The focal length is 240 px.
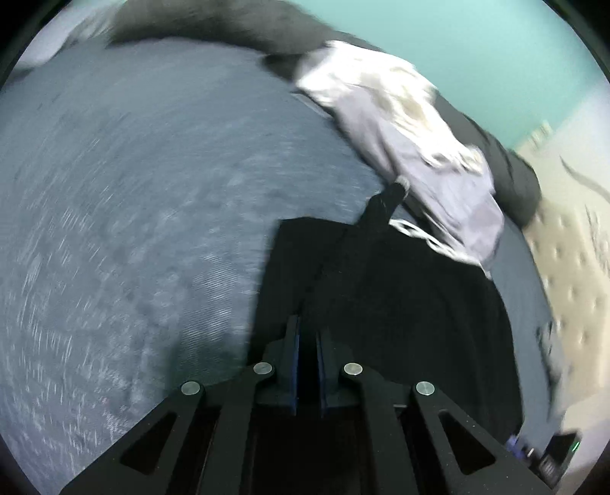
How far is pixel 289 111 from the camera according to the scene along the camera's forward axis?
31.8 cm

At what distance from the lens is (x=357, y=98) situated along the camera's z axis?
0.335 metres

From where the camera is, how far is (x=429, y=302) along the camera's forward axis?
21.2cm

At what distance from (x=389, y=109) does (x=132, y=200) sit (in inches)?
16.49

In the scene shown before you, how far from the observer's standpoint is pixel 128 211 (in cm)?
13.9

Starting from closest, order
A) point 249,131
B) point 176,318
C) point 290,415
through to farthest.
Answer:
point 290,415, point 176,318, point 249,131

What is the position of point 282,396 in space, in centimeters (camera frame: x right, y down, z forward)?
(-0.8, 4.5, 6.7)

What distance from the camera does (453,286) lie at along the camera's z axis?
0.239m

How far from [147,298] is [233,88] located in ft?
1.125

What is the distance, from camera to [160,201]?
0.514 ft

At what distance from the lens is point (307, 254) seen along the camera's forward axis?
0.622ft

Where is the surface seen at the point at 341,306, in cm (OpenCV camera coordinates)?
(2.7, 3.6, 17.3)

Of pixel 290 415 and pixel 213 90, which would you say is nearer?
pixel 290 415

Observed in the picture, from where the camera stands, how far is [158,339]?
11.8cm

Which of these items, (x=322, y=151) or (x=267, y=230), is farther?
(x=322, y=151)

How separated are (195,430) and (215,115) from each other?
0.308 metres

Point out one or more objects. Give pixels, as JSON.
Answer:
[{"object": "headboard", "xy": [572, 267]}]

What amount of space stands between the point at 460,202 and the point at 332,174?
0.259 meters
